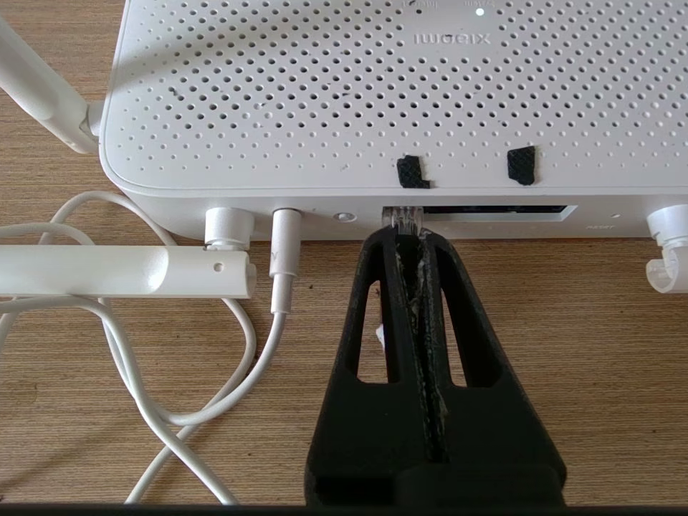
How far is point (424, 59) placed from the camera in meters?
0.14

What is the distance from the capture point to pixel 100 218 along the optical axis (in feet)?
0.54

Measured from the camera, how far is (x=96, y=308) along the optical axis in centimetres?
13.1

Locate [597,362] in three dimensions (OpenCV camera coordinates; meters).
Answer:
(0.079, 0.033, 0.142)

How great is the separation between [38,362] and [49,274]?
1.47 inches

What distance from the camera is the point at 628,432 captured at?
0.14 m

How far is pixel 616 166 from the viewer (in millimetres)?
124

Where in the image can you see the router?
(451, 94)

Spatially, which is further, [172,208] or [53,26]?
[53,26]

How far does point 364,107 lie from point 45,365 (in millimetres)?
125

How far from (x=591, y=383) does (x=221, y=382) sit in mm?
114

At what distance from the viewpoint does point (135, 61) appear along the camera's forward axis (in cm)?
14.2

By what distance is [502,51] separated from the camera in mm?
136

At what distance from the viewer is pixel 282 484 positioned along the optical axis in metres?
0.13

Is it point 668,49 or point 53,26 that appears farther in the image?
point 53,26

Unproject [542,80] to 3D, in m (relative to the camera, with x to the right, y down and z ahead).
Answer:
(0.057, -0.051, 0.132)
